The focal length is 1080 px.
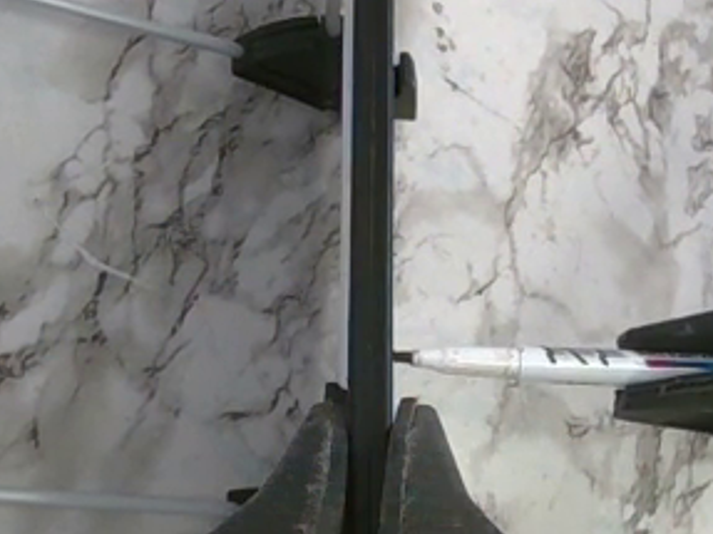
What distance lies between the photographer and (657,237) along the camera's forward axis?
0.494 m

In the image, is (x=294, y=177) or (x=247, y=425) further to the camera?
(x=294, y=177)

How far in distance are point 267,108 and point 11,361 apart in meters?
0.132

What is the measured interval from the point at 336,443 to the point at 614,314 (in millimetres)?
355

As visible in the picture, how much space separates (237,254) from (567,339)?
152 mm

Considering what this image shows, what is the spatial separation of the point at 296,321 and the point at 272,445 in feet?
0.145

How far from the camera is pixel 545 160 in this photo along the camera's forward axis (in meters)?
0.465

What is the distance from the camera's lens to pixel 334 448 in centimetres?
12.1

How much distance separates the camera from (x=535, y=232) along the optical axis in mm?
447

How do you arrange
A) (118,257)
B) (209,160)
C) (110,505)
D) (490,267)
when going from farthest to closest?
(490,267) → (209,160) → (118,257) → (110,505)

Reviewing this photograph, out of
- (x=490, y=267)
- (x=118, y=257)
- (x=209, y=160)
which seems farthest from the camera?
(x=490, y=267)

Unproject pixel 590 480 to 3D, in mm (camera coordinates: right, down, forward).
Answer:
(93, 85, 420)

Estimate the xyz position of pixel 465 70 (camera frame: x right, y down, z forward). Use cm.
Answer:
(4.7, -8.2, 45.4)

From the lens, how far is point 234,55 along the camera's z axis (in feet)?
1.251

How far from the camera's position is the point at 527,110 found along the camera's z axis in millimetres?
469

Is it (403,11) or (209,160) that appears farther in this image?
(403,11)

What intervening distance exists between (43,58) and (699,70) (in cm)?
35.5

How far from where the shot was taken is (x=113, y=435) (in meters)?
0.316

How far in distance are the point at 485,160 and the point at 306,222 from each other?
0.099m

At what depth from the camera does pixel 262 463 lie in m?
0.342

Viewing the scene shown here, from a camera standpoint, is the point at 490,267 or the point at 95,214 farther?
the point at 490,267

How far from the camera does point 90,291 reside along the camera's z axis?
0.326m

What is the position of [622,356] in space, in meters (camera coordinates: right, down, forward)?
(0.073, 0.025, 0.291)
